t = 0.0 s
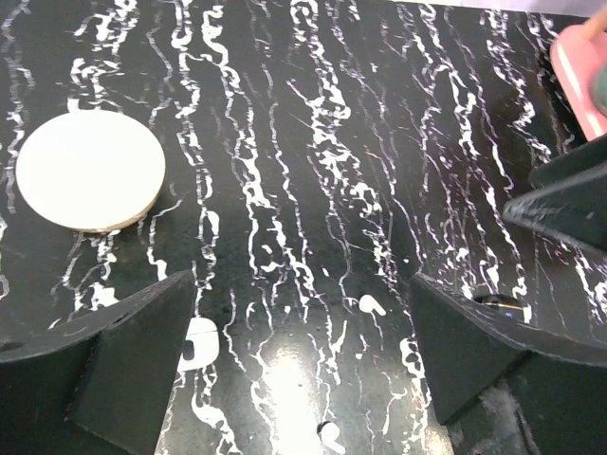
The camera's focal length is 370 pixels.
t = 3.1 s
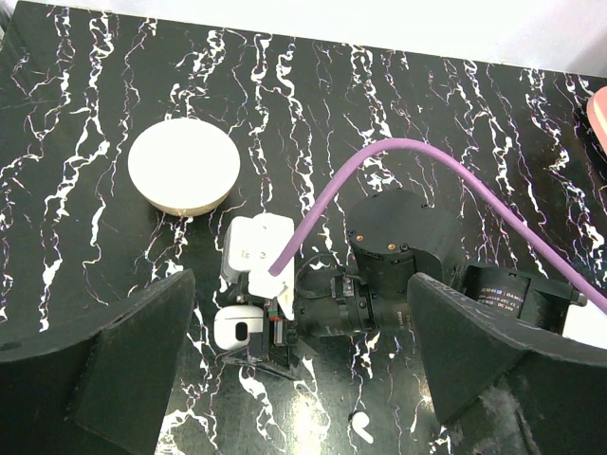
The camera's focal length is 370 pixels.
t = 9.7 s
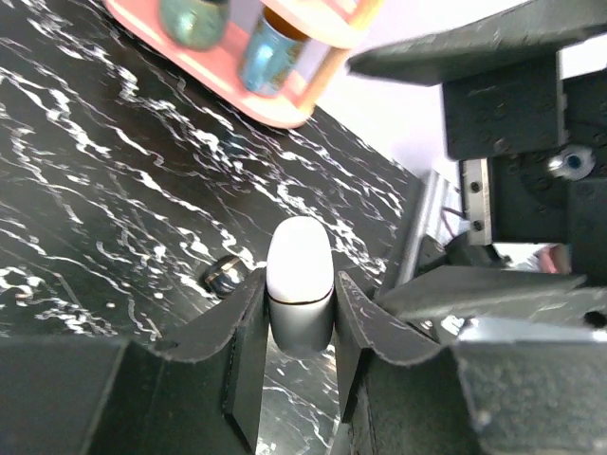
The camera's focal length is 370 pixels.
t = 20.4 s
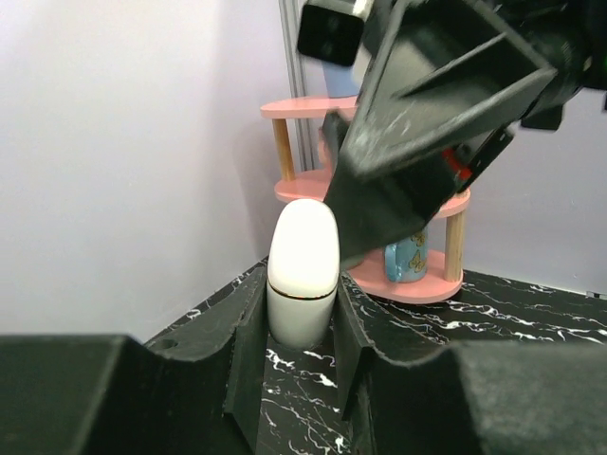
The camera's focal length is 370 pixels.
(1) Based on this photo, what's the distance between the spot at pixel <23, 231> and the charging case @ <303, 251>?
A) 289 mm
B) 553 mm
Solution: B
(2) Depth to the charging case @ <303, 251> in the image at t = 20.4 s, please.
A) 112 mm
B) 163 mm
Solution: A
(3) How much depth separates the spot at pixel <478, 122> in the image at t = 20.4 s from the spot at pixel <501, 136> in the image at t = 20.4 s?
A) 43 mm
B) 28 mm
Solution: A
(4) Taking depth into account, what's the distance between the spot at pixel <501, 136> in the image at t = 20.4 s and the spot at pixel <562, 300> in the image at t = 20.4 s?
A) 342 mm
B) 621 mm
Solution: B
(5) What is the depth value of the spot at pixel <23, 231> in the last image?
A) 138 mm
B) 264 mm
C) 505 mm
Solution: C
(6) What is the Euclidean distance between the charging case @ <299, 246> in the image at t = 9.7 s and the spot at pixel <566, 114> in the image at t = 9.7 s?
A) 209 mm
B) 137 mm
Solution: B
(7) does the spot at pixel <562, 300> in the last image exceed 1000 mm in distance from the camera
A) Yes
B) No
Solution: B
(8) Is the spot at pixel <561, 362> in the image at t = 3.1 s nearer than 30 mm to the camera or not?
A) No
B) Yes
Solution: A
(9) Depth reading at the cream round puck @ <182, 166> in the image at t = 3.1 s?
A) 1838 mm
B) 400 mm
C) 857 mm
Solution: B
